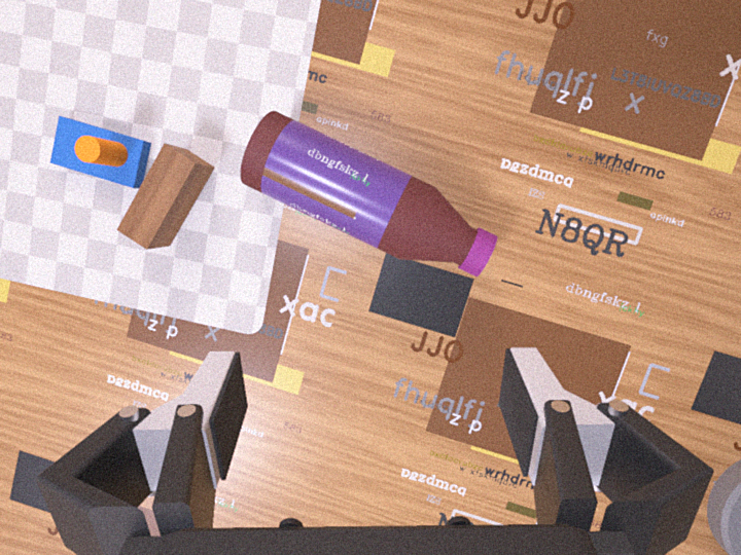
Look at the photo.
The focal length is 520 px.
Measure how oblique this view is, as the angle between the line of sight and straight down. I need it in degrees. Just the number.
9

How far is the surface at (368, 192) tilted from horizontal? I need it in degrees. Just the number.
10

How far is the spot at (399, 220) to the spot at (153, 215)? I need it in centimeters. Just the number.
16.7

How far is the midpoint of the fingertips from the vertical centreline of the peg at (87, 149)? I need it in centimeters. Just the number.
22.0

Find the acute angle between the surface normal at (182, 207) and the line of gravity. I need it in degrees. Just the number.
90

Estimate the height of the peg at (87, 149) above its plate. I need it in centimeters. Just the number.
3.3

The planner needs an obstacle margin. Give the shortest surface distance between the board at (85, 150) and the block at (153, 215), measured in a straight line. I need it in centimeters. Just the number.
1.5

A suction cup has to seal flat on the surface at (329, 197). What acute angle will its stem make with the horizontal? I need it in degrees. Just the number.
71

